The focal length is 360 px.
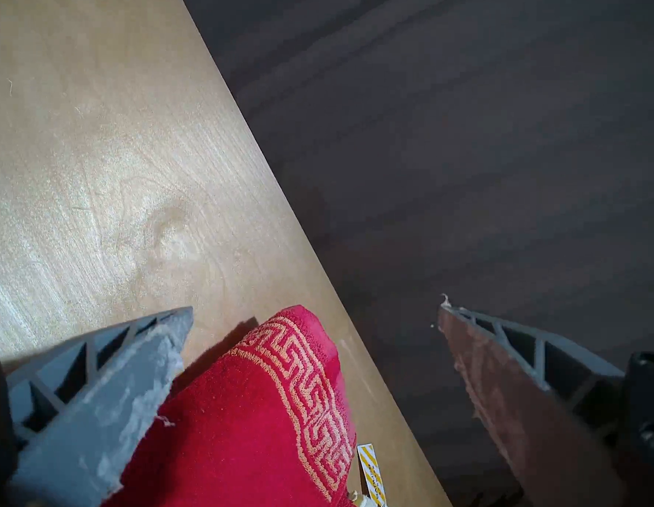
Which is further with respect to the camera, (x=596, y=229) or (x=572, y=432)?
(x=596, y=229)

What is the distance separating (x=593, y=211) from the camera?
2.642 feet

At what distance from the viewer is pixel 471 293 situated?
0.996m

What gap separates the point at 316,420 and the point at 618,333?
3.473 ft

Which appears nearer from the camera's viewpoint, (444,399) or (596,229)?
(596,229)

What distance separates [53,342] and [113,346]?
130 millimetres

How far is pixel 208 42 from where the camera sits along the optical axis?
88.4 centimetres

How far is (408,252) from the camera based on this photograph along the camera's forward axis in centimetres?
100.1

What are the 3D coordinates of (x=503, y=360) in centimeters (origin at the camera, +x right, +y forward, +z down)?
(4.1, 8.2, 2.5)

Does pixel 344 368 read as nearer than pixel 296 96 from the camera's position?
Yes

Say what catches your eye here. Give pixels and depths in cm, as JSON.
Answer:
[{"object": "red towel", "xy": [247, 462], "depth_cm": 19.6}]

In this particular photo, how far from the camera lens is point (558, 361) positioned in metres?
0.076

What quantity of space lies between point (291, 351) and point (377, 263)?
0.821 meters

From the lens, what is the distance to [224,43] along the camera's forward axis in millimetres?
874

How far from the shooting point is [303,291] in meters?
0.393

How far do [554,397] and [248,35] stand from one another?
1010 millimetres

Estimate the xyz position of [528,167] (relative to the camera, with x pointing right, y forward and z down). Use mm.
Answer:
(483, 813, -198)

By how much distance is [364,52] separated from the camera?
793 mm
